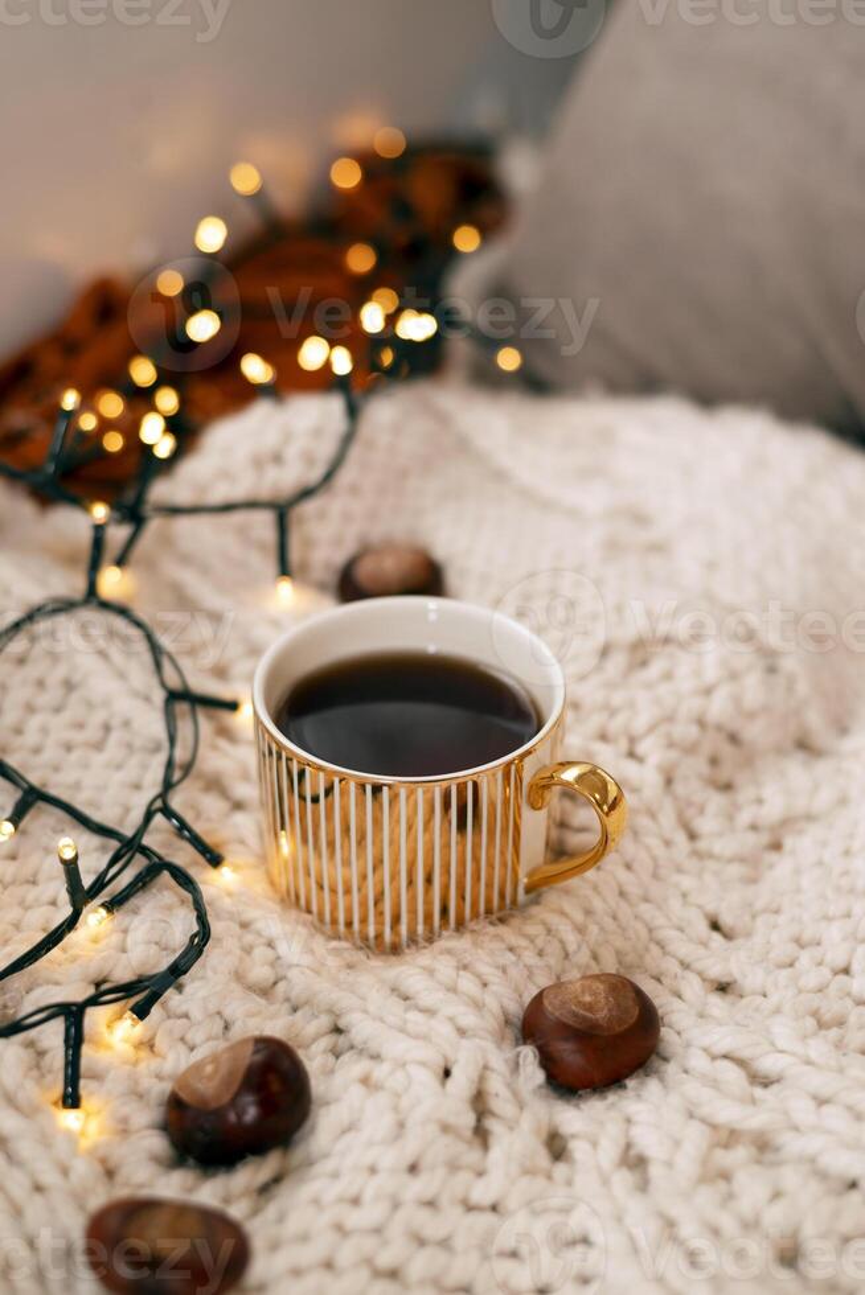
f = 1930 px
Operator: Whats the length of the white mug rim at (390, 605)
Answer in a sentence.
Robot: The object referred to as the white mug rim at (390, 605) is roughly 8.6 cm long.
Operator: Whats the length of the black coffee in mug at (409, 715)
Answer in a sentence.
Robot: The object referred to as the black coffee in mug at (409, 715) is roughly 7.3 cm long.
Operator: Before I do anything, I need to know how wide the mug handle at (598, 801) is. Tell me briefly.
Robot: For the mug handle at (598, 801), the width is 2.5 cm.
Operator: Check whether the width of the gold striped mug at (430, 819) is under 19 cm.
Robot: Yep.
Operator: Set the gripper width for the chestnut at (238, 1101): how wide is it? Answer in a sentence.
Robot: To grasp the chestnut at (238, 1101), the gripper must open about 3.6 cm.
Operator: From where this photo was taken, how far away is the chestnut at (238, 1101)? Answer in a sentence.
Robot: From where the picture was taken, the chestnut at (238, 1101) is about 46.0 cm away.
